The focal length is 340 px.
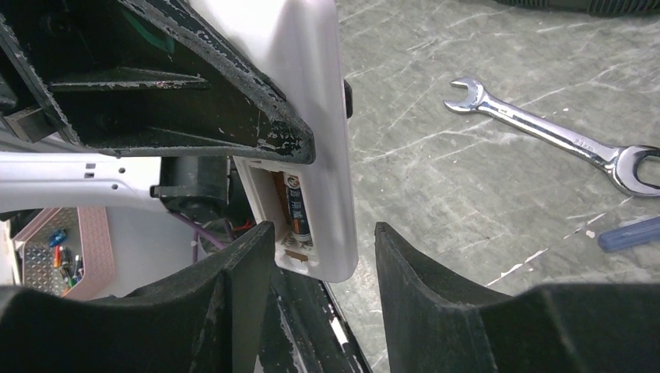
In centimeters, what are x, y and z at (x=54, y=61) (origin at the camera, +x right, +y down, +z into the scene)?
(-8.2, -3.6, 9.7)

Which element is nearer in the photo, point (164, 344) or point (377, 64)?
point (164, 344)

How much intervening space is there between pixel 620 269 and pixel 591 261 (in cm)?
2.1

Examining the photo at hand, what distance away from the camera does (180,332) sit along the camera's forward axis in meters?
0.059

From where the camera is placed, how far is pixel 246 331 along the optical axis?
0.100 metres

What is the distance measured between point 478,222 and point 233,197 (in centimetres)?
28.9

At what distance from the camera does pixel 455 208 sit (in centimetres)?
36.7

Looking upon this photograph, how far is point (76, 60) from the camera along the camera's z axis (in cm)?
10.2

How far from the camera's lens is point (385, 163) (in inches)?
16.43

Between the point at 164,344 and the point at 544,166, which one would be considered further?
the point at 544,166

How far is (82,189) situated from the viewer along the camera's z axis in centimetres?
34.0

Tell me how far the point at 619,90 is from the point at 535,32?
10.8 cm

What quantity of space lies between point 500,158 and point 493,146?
0.016 meters

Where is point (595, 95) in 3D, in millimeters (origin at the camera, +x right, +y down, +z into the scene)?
(260, -90, 335)

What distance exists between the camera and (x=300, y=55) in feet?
0.304

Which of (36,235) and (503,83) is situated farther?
(36,235)

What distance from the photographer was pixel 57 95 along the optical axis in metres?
0.100
